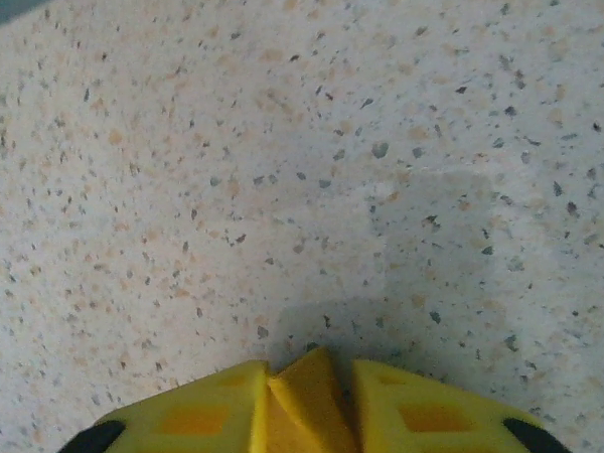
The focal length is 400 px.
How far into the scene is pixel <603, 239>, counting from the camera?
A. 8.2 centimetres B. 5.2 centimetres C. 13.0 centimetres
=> A
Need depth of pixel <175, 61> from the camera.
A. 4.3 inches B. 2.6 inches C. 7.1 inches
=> A
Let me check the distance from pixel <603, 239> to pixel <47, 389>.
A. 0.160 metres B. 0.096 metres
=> A
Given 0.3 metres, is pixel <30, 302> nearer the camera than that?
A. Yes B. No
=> A
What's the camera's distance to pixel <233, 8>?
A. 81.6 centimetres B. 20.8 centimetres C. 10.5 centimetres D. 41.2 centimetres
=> C
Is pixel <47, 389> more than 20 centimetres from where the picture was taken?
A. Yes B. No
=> B
